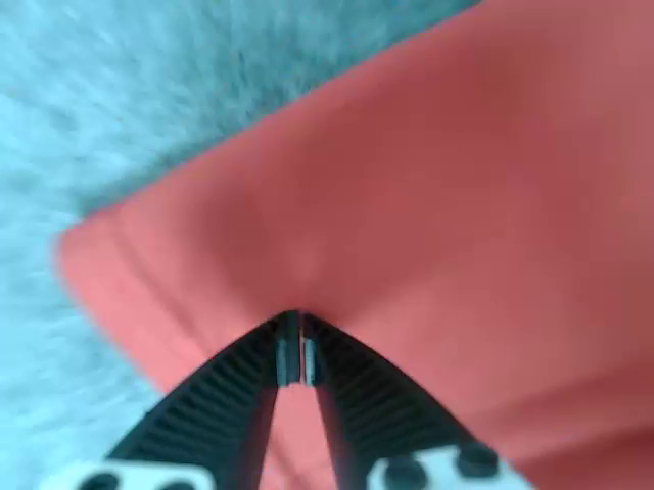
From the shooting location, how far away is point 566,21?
104 mm

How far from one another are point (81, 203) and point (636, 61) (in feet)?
0.46

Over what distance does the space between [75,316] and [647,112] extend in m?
0.16

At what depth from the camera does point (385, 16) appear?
4.23 inches

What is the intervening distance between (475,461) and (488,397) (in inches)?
2.52

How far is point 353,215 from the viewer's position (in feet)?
0.39

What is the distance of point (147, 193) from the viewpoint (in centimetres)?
11.8

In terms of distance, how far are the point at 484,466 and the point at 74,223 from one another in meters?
0.11

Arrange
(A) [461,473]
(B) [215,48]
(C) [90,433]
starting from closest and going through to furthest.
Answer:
(A) [461,473] → (B) [215,48] → (C) [90,433]

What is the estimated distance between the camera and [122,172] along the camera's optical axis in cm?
11.8

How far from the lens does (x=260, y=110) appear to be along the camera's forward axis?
114 millimetres

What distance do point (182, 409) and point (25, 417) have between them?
0.279 ft

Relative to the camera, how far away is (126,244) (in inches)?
4.65

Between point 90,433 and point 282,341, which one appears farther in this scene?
point 90,433

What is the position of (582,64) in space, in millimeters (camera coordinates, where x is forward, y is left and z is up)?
(107, -60, 42)

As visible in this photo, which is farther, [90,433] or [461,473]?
[90,433]

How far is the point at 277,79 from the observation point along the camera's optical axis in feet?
0.37

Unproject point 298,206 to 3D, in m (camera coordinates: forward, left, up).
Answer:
(0.118, 0.007, 0.010)

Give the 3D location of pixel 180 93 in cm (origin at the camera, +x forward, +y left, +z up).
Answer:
(11.3, 3.5, 3.7)

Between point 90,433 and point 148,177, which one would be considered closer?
point 148,177

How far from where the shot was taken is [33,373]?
136 mm

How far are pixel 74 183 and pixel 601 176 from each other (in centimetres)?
13.3

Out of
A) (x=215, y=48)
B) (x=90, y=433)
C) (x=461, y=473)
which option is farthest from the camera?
(x=90, y=433)
